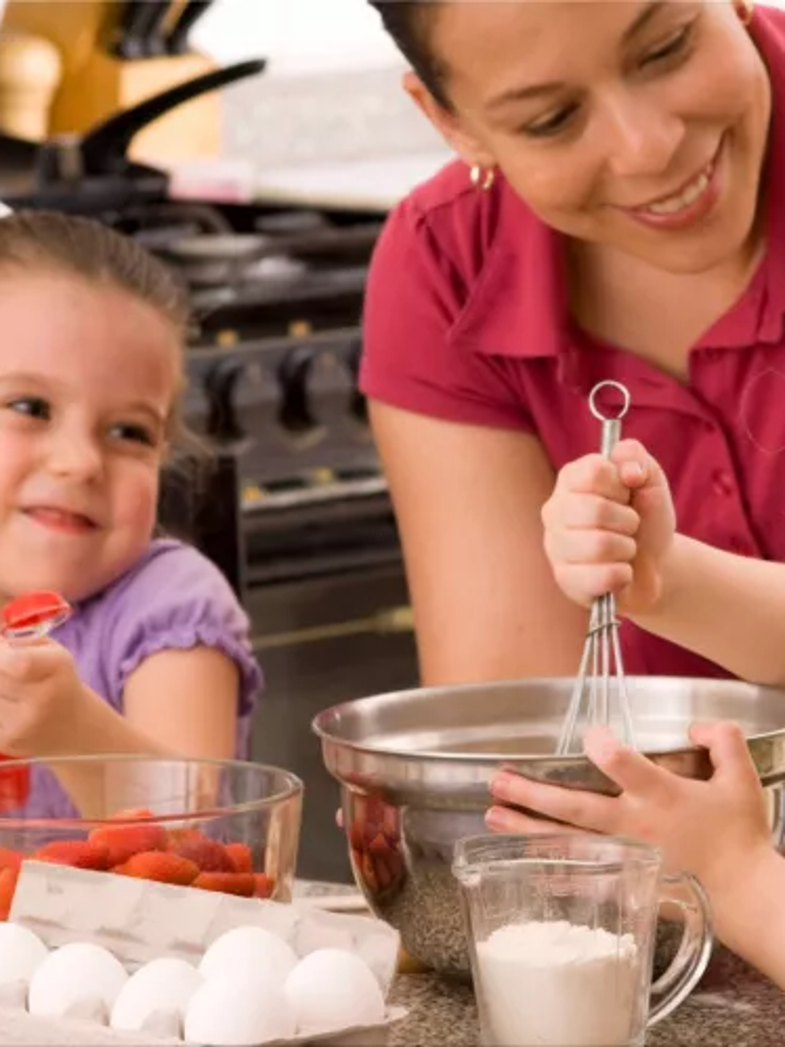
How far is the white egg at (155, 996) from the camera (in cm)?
213.8
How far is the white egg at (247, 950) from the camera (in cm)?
215.5
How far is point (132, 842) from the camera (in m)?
2.244
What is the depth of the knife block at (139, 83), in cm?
518.3
